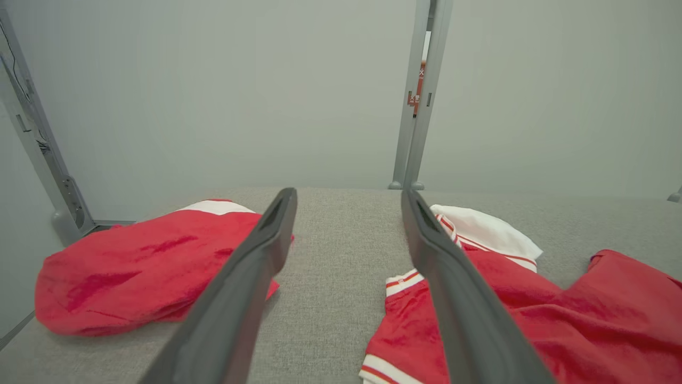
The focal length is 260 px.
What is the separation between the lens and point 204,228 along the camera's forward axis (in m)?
0.304

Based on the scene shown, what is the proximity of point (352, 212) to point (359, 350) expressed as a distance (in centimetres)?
19.8

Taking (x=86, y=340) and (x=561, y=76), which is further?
(x=561, y=76)

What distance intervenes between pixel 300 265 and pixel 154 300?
13.3cm

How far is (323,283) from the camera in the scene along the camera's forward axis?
26.4cm

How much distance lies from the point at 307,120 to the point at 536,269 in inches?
22.42

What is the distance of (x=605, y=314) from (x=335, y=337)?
21.2 cm

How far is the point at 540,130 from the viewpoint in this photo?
0.702 metres

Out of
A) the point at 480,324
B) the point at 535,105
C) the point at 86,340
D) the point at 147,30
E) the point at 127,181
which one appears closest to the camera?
the point at 480,324

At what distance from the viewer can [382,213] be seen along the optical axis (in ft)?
1.259

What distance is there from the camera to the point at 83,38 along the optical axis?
0.578 m

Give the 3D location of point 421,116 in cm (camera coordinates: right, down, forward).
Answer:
(21.6, -18.2, 68.9)

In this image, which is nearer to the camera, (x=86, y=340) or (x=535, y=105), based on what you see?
(x=86, y=340)

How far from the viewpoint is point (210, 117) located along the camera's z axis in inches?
26.57

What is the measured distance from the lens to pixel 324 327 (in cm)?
22.3

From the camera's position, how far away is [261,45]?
607 mm

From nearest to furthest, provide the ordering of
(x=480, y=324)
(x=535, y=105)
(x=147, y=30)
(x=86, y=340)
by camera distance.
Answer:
(x=480, y=324) → (x=86, y=340) → (x=147, y=30) → (x=535, y=105)

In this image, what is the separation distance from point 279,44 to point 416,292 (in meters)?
0.605

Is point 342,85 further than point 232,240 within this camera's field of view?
Yes

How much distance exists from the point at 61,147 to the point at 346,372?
37.83 inches

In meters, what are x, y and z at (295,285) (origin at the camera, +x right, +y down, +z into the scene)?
(-0.044, 0.101, 0.261)

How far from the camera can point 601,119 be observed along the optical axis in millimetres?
689

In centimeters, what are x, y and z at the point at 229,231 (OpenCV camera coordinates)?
(-12.5, 5.3, 29.3)
